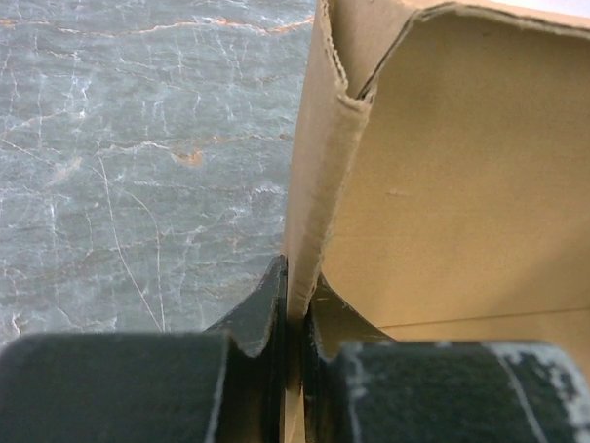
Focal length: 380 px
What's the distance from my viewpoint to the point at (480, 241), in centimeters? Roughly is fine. 19cm
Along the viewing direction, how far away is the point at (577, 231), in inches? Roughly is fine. 8in
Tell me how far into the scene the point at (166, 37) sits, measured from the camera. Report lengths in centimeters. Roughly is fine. 31cm
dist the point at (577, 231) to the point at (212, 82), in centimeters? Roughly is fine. 26cm
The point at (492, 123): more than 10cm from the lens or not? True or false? True
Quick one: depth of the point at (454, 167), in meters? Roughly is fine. 0.15m
